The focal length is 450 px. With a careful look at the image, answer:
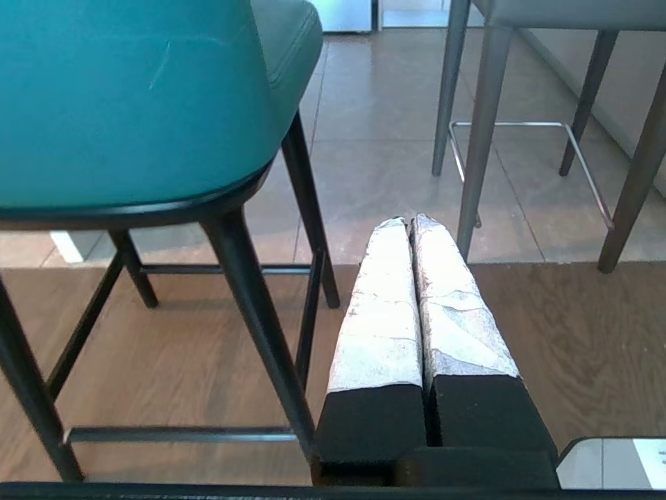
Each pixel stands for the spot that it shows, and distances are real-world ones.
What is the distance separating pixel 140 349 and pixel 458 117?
4.249 feet

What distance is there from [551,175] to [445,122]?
377 millimetres

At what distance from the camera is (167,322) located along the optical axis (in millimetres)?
974

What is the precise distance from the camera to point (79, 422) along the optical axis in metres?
0.819

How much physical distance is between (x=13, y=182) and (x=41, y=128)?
66 millimetres

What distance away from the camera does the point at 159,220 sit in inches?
14.97

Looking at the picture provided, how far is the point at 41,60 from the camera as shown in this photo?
0.865 feet

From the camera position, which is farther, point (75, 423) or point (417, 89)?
point (417, 89)

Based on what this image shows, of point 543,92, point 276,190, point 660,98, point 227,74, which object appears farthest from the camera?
point 543,92

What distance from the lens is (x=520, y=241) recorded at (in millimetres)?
1107

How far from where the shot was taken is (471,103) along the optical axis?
1.701 m

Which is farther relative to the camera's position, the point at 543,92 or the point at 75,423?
the point at 543,92

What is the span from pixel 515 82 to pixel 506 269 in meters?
1.144

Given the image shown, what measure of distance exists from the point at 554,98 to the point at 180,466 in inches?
68.82

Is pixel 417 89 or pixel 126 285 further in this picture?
pixel 417 89

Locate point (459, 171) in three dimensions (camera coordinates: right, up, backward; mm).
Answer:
(389, 239, -1354)

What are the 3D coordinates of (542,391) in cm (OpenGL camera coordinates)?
(39.5, -26.6, -81.2)

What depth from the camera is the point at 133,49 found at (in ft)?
0.870

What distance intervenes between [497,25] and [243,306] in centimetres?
59.9

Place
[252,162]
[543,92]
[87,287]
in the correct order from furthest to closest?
[543,92] > [87,287] > [252,162]

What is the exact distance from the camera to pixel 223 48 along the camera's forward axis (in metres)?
0.291

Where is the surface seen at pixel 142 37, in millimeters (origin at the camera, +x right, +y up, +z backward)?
(-107, 120, -262)

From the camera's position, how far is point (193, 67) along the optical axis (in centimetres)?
28.6
